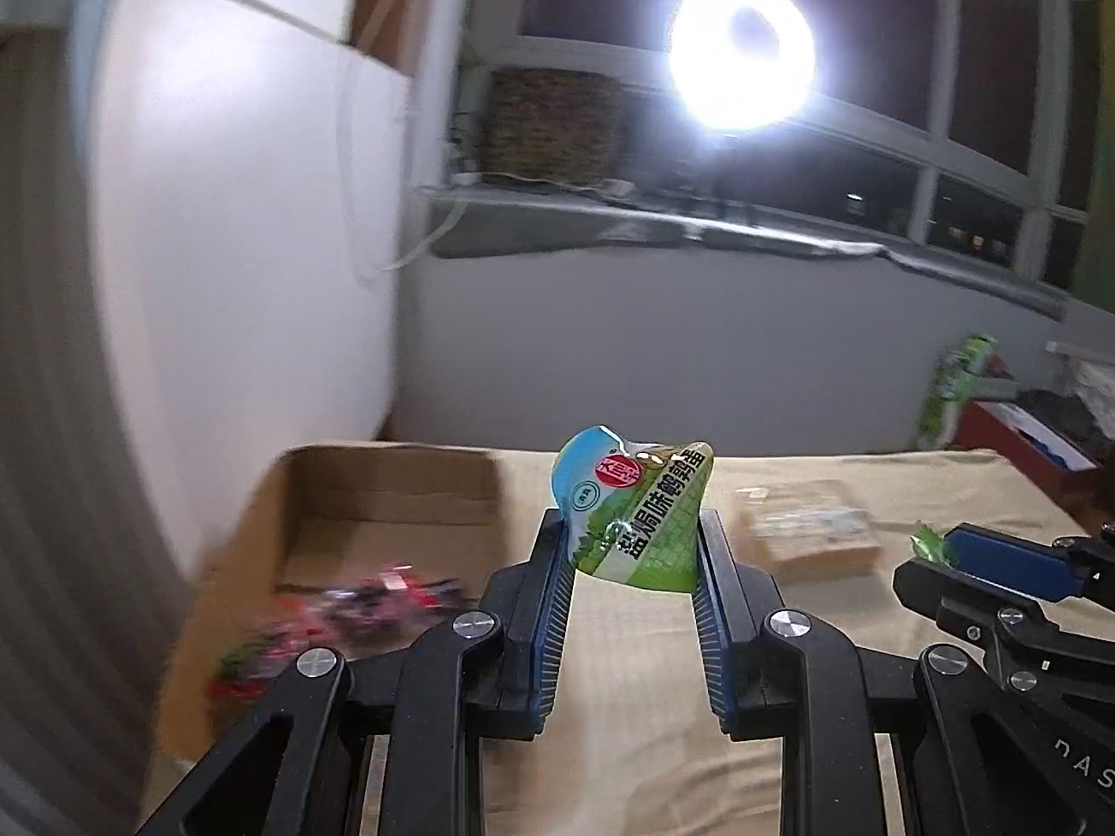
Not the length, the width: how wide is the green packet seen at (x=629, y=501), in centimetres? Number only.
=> 3.0
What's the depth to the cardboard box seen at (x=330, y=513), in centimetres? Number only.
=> 33.6
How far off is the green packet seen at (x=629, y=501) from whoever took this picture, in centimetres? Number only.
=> 10.4
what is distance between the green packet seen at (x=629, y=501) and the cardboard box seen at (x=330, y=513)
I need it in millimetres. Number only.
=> 329
